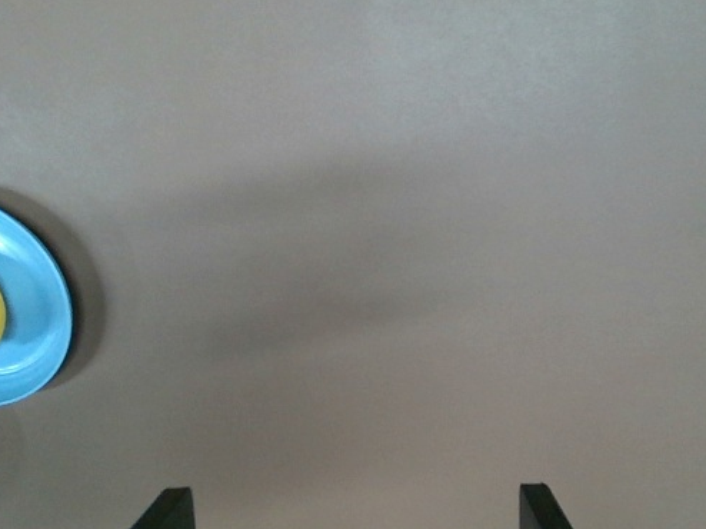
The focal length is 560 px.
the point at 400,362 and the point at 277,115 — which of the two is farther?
the point at 400,362

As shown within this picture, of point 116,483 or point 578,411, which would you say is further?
point 116,483

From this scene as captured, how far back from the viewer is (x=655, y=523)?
0.535m

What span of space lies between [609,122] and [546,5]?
4.10 inches

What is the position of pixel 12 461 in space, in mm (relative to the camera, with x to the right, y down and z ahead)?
(-341, 197, 568)

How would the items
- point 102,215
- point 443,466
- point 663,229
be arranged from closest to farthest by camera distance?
point 663,229 < point 102,215 < point 443,466

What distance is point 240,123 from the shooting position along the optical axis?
0.463m

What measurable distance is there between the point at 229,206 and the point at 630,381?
399 millimetres

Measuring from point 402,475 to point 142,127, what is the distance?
1.302 ft

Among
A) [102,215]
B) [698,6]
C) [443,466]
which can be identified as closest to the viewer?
[698,6]

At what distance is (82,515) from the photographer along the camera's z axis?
58.0 cm

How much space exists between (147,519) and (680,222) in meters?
0.473

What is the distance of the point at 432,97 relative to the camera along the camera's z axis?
446mm

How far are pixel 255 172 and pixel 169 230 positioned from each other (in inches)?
3.65

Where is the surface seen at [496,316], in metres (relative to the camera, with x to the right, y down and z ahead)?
(0.130, 0.047, 0.490)

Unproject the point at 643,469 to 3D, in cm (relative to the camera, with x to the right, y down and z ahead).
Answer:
(29.0, 20.5, 52.0)

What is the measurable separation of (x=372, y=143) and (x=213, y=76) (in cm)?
13.6

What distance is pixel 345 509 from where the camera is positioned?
0.556m

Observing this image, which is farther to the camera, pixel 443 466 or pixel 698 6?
pixel 443 466

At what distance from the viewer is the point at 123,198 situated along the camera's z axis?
0.488 meters

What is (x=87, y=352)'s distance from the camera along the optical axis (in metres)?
0.529

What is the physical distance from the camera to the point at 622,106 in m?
0.436

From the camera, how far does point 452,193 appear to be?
18.29 inches
